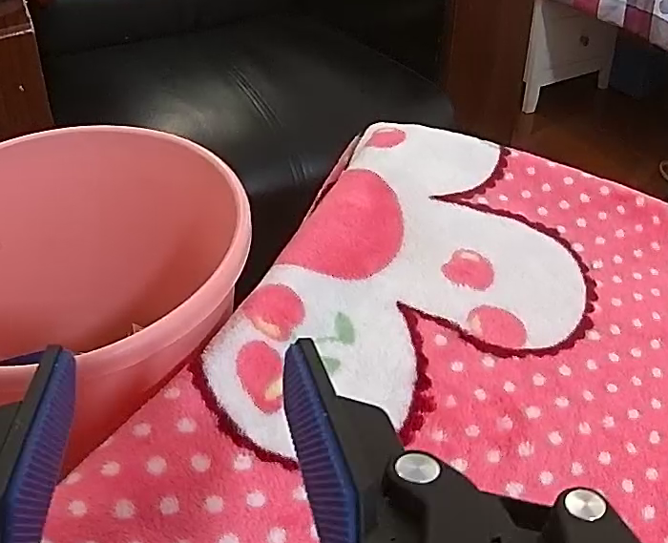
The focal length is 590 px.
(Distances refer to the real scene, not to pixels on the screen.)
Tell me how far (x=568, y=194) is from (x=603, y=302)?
3.56 inches

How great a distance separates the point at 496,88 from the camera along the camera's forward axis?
0.866 m

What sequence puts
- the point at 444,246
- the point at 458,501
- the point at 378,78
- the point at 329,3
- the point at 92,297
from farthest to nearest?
1. the point at 329,3
2. the point at 378,78
3. the point at 92,297
4. the point at 444,246
5. the point at 458,501

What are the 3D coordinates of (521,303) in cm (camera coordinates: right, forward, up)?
(10.4, 31.3, -1.9)

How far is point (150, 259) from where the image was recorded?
0.420m

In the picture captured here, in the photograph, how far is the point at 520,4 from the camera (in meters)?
0.791

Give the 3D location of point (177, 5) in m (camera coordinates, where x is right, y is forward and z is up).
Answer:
(-0.265, 0.946, 0.475)

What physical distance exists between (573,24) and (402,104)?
103.2 centimetres

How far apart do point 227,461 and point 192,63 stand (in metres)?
0.785

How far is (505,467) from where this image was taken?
23.9cm

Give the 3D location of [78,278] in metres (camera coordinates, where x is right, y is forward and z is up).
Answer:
(-0.193, 0.418, -0.007)

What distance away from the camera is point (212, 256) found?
0.370 m

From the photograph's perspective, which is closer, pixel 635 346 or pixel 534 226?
pixel 635 346

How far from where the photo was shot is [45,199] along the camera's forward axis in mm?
375

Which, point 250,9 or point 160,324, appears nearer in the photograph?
point 160,324

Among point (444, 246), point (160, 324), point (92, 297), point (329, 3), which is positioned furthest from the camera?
point (329, 3)

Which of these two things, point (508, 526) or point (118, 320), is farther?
point (118, 320)

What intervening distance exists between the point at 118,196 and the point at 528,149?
1254 millimetres

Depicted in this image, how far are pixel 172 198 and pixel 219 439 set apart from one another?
0.654ft

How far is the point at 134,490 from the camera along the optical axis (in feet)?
0.676

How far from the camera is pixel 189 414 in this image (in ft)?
0.770

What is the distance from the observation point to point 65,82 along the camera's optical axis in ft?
2.660

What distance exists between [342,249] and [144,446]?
15.4 centimetres
